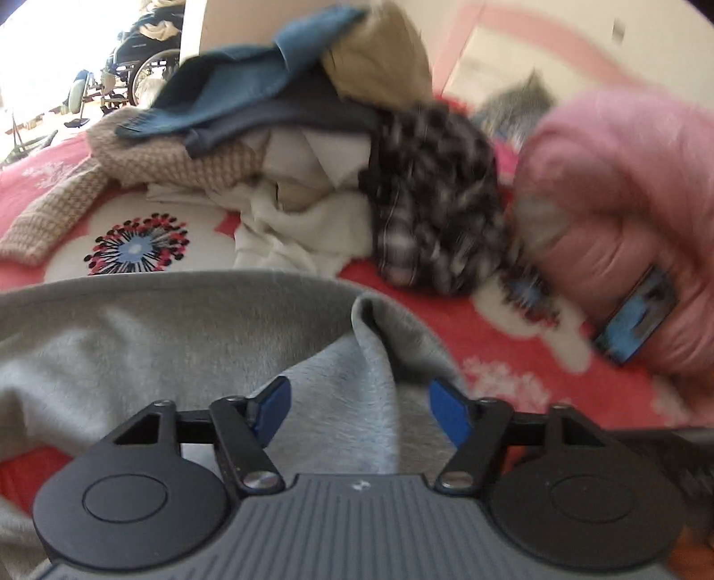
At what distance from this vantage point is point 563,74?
2.689ft

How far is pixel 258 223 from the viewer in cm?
31.5

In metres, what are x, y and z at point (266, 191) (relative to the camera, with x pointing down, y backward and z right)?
(-0.118, -0.334, -0.100)

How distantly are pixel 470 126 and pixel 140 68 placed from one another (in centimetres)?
195.8

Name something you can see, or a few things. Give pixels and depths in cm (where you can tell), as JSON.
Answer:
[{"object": "grey sweatshirt", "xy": [179, 338]}, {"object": "red floral blanket", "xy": [491, 338], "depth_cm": 32.0}, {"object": "blurred pink mass", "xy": [624, 187], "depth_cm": 28.6}]

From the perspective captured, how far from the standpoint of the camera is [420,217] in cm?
36.8

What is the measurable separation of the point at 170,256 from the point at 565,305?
0.48 m

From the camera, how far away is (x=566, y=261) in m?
0.38

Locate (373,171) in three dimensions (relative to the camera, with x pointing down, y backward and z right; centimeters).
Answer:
(-14.7, -36.1, 1.5)

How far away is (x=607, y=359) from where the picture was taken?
347 millimetres

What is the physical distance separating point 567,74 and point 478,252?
1053 mm

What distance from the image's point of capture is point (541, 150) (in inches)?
13.72

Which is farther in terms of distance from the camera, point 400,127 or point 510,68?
point 510,68

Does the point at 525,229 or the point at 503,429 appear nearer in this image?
the point at 503,429

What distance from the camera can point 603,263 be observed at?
34.0 centimetres

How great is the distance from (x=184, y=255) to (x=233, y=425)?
270 mm

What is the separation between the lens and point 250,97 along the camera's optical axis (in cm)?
32.0

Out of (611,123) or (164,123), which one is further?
(164,123)
